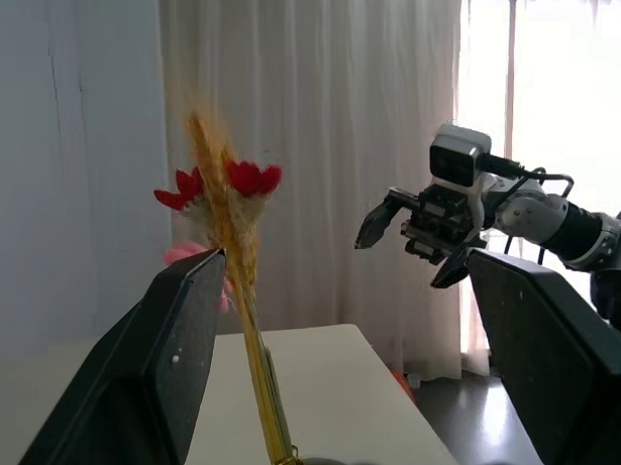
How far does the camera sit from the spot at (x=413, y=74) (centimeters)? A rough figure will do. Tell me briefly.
The spot at (x=413, y=74) sits 122 centimeters from the camera.

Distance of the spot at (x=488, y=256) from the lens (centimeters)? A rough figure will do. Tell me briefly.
Seen from the camera, the spot at (x=488, y=256) lies at a depth of 9 centimeters.

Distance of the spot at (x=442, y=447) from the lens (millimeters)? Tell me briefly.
The camera sees the spot at (x=442, y=447) at a depth of 384 millimeters.

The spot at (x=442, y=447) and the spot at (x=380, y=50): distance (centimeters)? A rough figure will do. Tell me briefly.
Straight-line distance, the spot at (x=442, y=447) to the spot at (x=380, y=50): 113 centimeters.

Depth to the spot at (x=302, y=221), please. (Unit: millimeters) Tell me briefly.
From the lens, the spot at (x=302, y=221) is about 1262 millimeters away.

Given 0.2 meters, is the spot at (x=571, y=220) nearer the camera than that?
No

